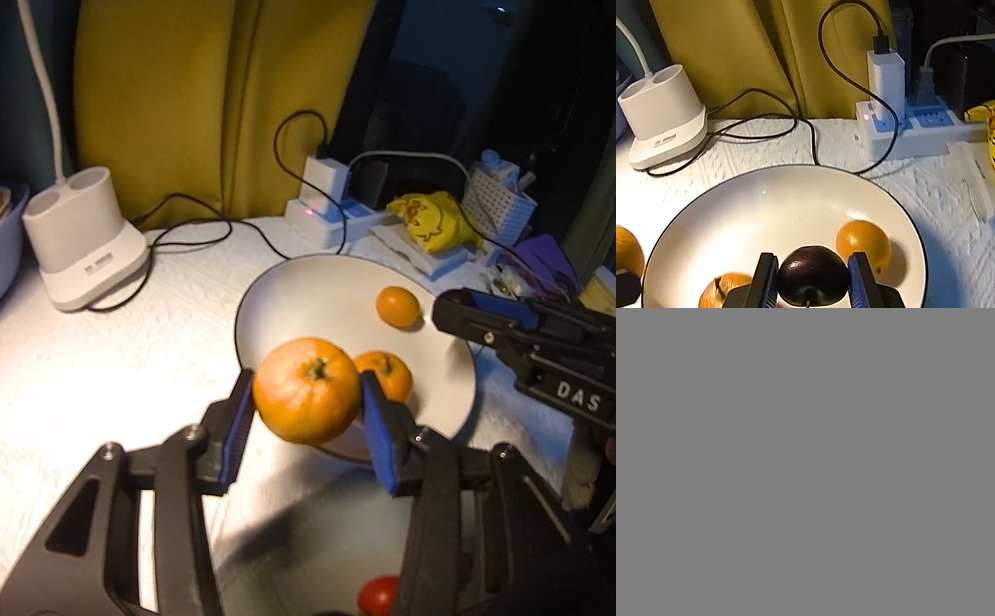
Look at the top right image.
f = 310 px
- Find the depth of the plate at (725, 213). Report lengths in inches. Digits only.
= 9.0
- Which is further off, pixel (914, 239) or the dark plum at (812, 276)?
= pixel (914, 239)
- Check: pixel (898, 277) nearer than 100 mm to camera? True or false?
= False.
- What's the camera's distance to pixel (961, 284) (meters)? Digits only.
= 0.169
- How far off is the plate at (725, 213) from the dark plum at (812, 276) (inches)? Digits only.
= 5.4
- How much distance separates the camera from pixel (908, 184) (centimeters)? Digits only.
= 24.8
